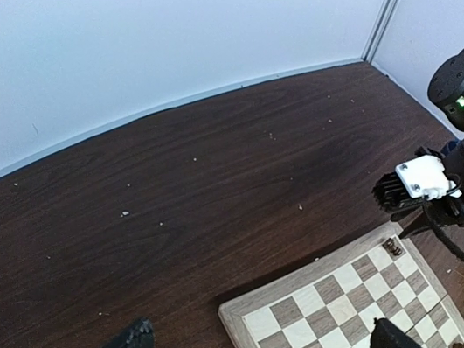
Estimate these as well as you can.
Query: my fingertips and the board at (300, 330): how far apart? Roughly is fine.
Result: 24 centimetres from the fingertips.
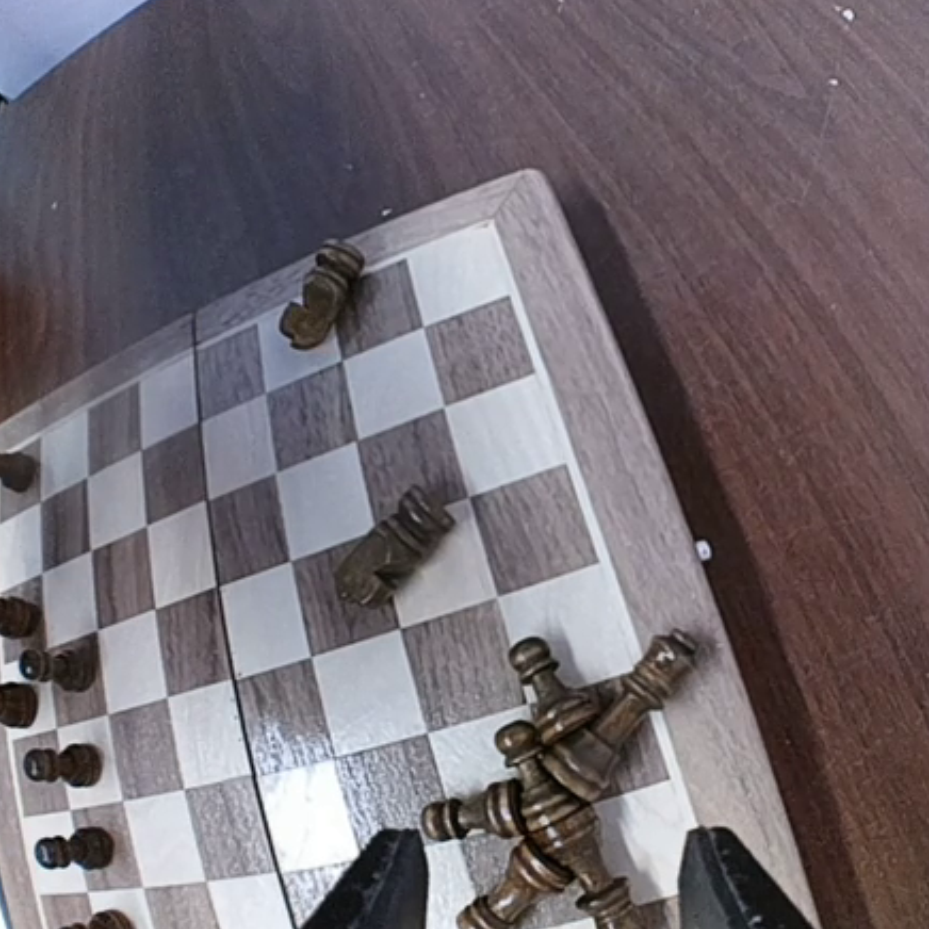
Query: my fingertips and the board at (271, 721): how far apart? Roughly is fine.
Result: 14 centimetres from the fingertips.
